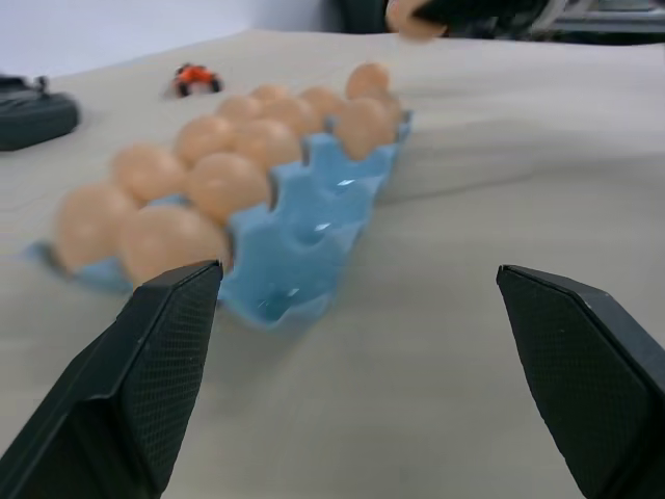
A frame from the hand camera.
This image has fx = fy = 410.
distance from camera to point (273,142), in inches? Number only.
9.0
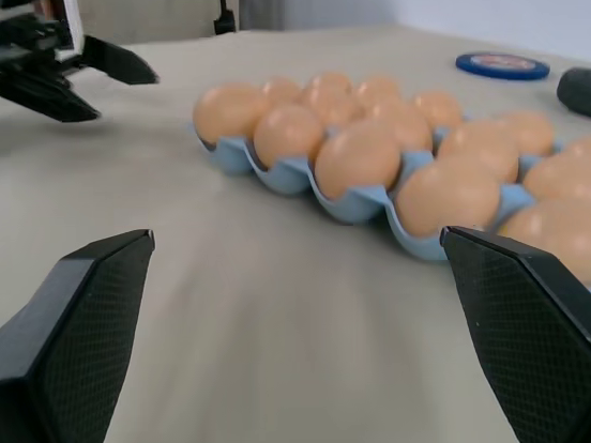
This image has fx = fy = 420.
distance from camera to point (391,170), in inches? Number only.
8.7
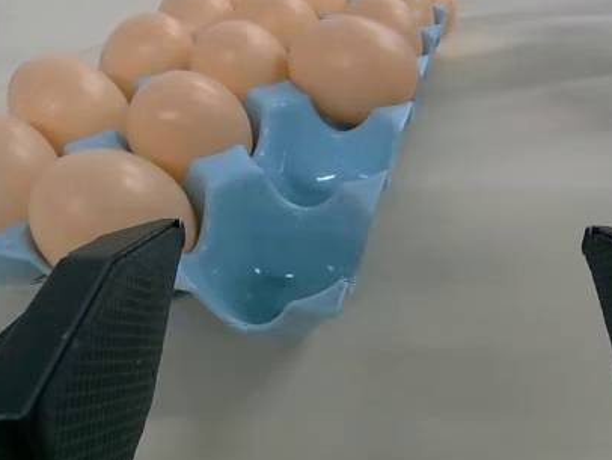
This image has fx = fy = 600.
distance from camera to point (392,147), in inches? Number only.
8.4
